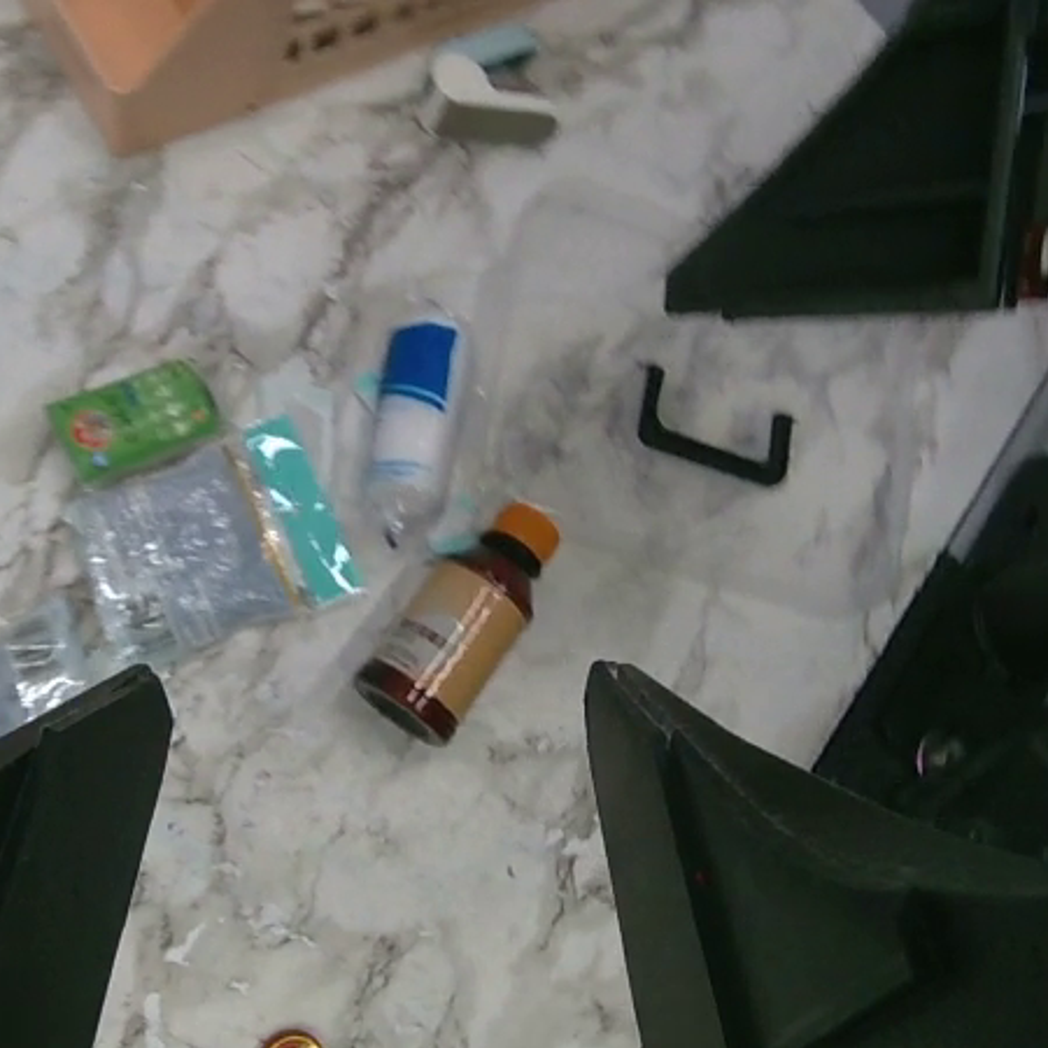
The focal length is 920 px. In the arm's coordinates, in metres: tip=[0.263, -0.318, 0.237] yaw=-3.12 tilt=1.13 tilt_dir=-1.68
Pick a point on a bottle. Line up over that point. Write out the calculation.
Bottle: pixel (434, 664)
Spot straight below the gripper: (247, 750)
Gap right in the picture ≈ 0.063 m
Gap up in the picture ≈ 0.029 m
Picture right, in the arm's axes = (cos(yaw), sin(yaw)) = (cos(-3.12), sin(-3.12)) = (-1.000, -0.022)
Picture up, in the arm's axes = (-sin(yaw), cos(yaw)) = (0.022, -1.000)
Move = gap right × picture right + gap up × picture up = 0.063 × (-1.000, -0.022) + 0.029 × (0.022, -1.000) = (-0.062, -0.030) m
Target = tip + move = (0.263, -0.318) + (-0.062, -0.030) = (0.201, -0.348) m
Length of the move = √((-0.062)² + (-0.030)²) = 0.069 m
Already lined up (within 0.02 m)? 0.069 ≥ 0.02, so no
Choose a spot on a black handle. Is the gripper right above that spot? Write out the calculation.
Black handle: pixel (655, 436)
Spot straight below the gripper: (247, 750)
Gap right in the picture ≈ 0.171 m
Gap up in the picture ≈ 0.135 m
Picture right, in the arm's axes = (cos(yaw), sin(yaw)) = (cos(-3.12), sin(-3.12)) = (-1.000, -0.022)
Picture up, in the arm's axes = (-sin(yaw), cos(yaw)) = (0.022, -1.000)
Move = gap right × picture right + gap up × picture up = 0.171 × (-1.000, -0.022) + 0.135 × (0.022, -1.000) = (-0.168, -0.139) m
Target = tip + move = (0.263, -0.318) + (-0.168, -0.139) = (0.095, -0.457) m
Length of the move = √((-0.168)² + (-0.139)²) = 0.218 m
Lined up (within 0.02 m)? 0.218 ≥ 0.02, so no
